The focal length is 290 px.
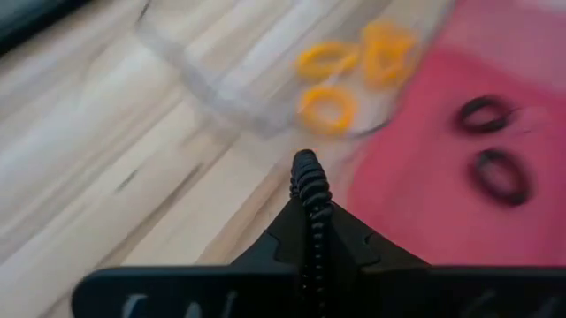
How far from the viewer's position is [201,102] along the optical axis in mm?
277

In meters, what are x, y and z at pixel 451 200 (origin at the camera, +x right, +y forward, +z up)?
(0.143, 0.245, -0.034)

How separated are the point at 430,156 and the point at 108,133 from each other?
29.5cm

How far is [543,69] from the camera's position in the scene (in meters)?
0.312

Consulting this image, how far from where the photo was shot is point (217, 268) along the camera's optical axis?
0.036 m

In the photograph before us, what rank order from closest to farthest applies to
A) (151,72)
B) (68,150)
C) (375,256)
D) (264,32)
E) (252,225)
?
(375,256)
(252,225)
(68,150)
(151,72)
(264,32)

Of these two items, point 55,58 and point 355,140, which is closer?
point 355,140

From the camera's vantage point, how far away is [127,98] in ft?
0.904

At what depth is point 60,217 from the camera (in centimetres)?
22.4

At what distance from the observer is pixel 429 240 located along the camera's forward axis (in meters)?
0.229

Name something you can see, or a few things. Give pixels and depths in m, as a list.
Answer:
- black keychain (311, 199): 0.095 m

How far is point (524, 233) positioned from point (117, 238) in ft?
1.081

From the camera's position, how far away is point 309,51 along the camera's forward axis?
0.301 m

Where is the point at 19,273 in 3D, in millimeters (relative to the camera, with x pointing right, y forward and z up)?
(-193, 206, -82)

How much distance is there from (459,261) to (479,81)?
0.198 metres

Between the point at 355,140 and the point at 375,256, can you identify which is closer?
the point at 375,256

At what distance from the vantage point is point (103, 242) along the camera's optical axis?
21.8cm

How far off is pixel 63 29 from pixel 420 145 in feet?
1.295
